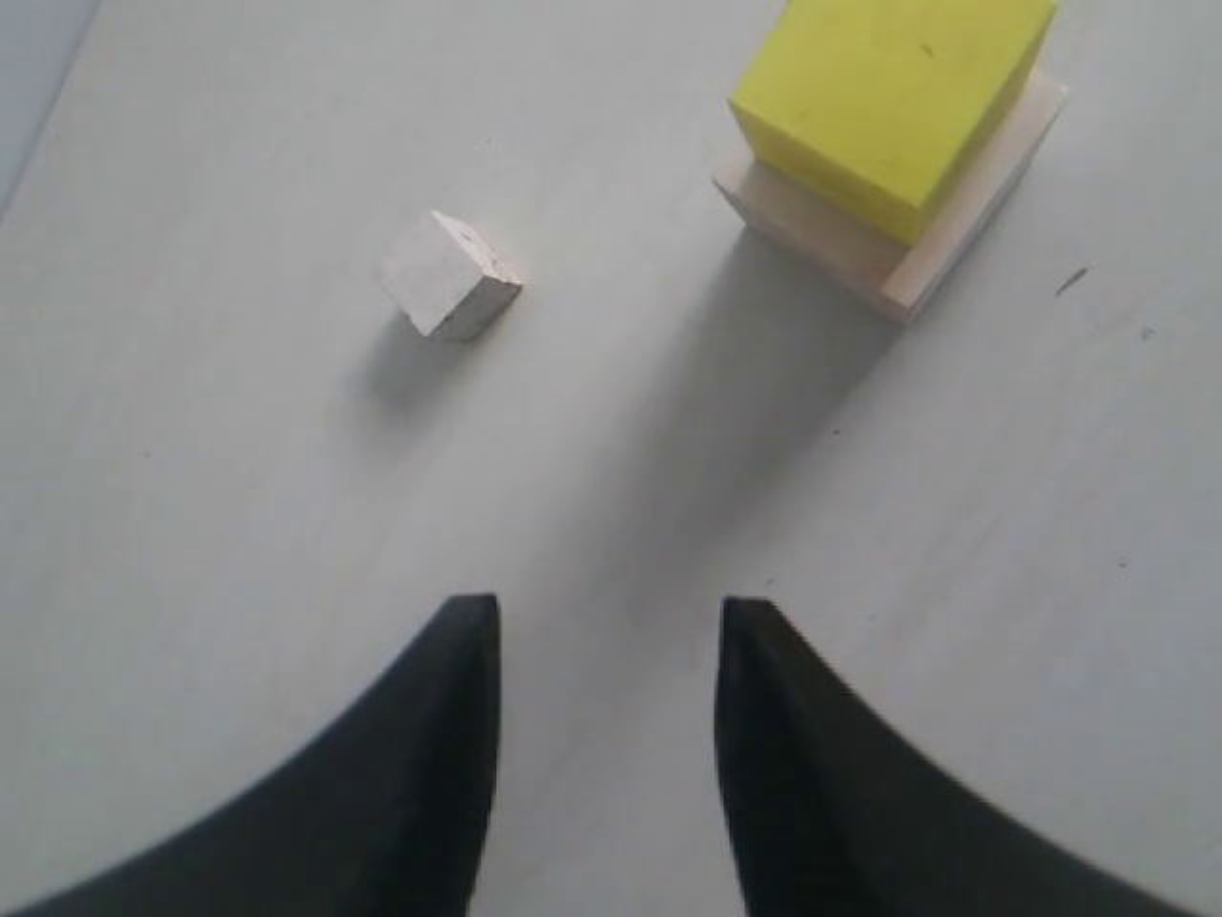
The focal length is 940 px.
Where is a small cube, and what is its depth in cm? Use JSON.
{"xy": [443, 276], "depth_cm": 39.4}
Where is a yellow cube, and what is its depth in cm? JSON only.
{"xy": [867, 100], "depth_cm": 24.6}
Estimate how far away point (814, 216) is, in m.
0.31
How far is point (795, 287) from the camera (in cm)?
39.0
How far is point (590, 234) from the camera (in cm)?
41.7
